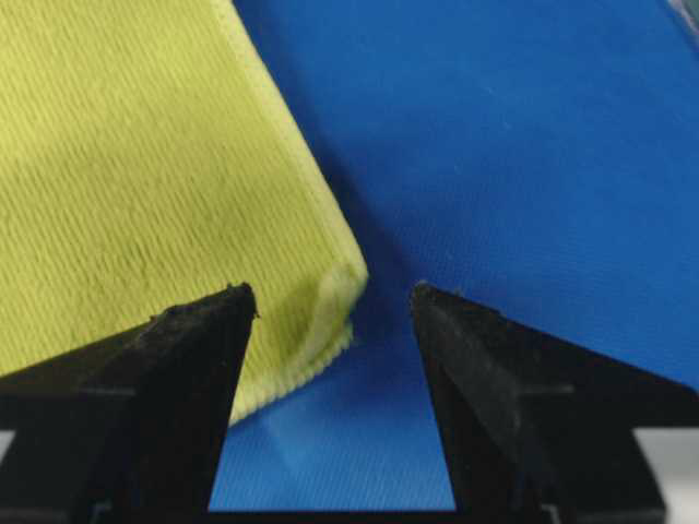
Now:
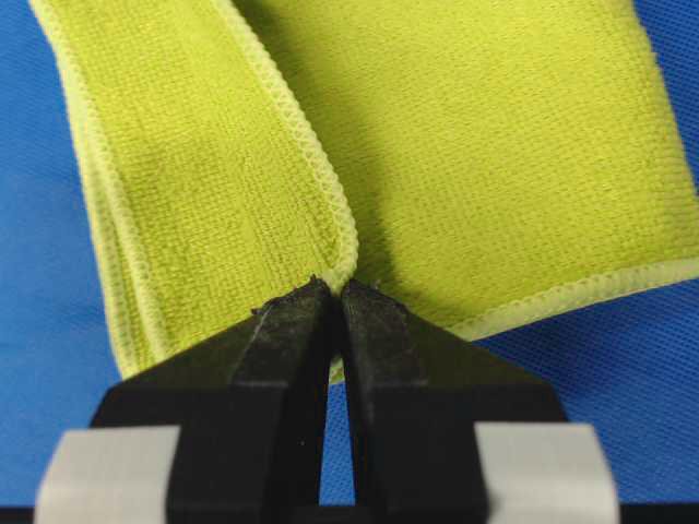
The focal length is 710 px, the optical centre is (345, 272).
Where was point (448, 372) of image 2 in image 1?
on the gripper
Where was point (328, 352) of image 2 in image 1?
on the gripper
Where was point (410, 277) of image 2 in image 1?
out of view
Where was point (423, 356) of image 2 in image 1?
on the gripper
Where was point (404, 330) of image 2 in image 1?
on the gripper
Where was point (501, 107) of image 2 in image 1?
out of view
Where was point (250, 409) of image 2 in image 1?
on the gripper
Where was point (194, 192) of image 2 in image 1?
out of view
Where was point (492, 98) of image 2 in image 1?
out of view
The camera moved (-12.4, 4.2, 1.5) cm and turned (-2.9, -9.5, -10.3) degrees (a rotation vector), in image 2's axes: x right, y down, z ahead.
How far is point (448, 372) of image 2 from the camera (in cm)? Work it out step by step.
Match in image 1: it moves with the camera, so can't triangulate
Estimated depth ~ 9.4 cm
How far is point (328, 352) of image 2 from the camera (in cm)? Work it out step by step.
Match in image 1: it moves with the camera, so can't triangulate
Estimated depth ~ 13.8 cm
